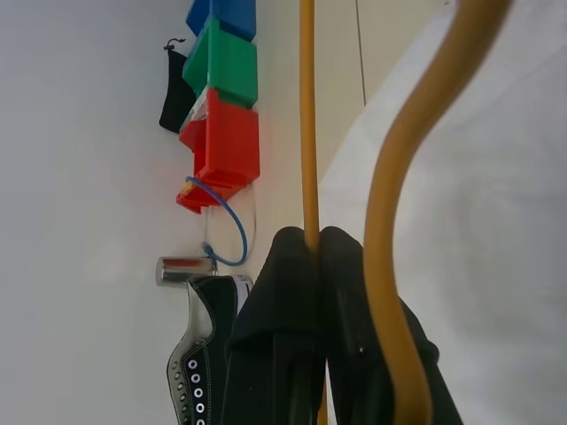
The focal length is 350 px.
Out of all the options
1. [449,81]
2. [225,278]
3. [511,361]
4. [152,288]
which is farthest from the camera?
[152,288]

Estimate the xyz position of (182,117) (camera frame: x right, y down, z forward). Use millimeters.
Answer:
(-183, -174, 631)

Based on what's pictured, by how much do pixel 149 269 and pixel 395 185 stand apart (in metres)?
0.557

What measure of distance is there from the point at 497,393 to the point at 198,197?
0.432 metres

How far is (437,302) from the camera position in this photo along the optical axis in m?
0.202

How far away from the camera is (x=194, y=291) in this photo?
41.7 cm

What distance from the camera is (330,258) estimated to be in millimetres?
72

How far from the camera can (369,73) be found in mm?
305

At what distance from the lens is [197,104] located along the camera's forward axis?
1.661 ft

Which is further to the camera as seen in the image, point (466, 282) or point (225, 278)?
point (225, 278)

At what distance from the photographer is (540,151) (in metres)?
0.166

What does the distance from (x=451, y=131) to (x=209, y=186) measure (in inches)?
12.84

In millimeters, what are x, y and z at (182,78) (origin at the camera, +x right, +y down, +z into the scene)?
(-186, -249, 640)

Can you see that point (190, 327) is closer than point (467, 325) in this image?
No

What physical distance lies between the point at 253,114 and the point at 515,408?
1.453 feet

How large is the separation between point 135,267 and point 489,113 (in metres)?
0.520

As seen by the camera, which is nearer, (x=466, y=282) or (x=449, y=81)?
(x=449, y=81)

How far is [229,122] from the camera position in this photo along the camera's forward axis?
0.472 m

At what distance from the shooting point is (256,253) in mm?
455

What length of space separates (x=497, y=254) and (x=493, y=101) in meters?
0.084

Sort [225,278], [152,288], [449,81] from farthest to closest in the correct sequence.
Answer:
[152,288]
[225,278]
[449,81]

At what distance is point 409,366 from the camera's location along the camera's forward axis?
2.39 inches

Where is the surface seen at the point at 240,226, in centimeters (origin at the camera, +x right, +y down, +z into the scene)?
(-5.4, 1.7, 44.0)
